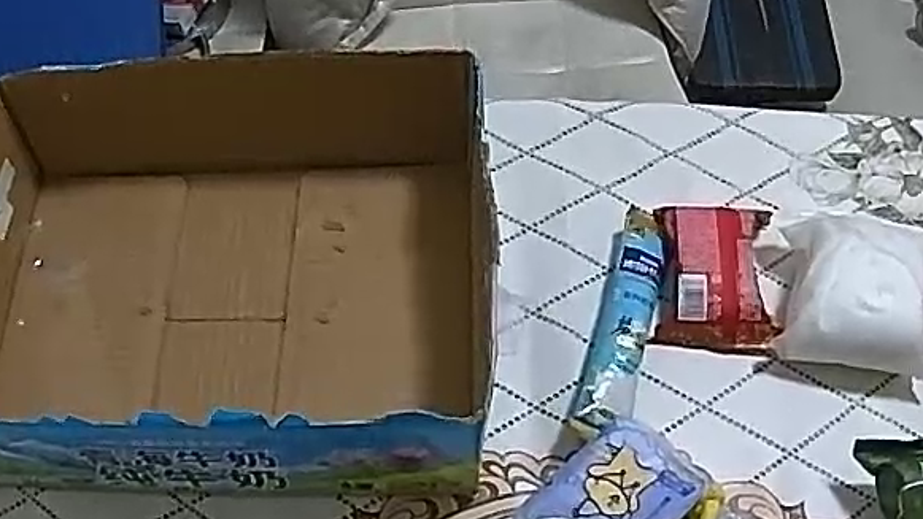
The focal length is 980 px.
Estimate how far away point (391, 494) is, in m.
0.568
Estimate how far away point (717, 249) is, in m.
0.625
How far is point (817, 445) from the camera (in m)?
0.593
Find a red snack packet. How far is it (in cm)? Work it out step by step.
Location: (709, 289)
Edge pixels: (714, 349), (718, 206)
Size in pixels = sqrt((718 - 714)**2 + (349 - 206)**2) = 143 px
Physical size ~ 9.7 cm
Distance from the camera = focal length * physical size / size in pixels = 980 * 9.7 / 143 = 66.5 cm
